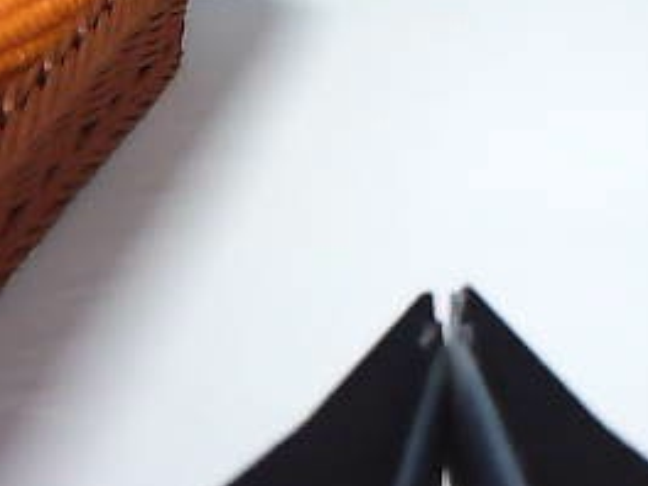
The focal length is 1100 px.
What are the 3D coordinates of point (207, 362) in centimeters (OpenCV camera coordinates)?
(-2.9, 3.0, 29.1)

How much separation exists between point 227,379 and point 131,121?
131 millimetres

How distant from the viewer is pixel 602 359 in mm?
265

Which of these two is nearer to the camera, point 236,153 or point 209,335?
point 209,335

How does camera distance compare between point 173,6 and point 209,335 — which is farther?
point 173,6

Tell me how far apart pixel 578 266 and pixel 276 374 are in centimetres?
8.4

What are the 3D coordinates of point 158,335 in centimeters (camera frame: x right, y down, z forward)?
(-4.3, 2.3, 30.2)

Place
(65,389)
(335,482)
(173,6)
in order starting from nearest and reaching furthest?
(335,482) → (65,389) → (173,6)

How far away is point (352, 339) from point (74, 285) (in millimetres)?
86

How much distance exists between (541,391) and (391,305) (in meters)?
0.190

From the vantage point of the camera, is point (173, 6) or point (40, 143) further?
point (173, 6)

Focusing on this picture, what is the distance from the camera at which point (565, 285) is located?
288 millimetres

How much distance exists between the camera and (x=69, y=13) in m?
0.370

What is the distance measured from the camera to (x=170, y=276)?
12.64 inches

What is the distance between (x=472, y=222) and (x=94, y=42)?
11.7 centimetres

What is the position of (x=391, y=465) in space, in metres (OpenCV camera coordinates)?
(0.006, 0.018, 0.091)

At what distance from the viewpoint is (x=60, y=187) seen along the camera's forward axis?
339mm

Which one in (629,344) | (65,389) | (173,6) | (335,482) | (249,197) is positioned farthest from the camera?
(173,6)

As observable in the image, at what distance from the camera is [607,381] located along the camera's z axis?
260 mm

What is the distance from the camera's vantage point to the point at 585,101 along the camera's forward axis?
0.354 m

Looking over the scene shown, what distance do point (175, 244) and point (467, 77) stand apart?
0.390 feet

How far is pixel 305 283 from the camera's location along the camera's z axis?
30.8 cm

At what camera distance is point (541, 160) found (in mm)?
333
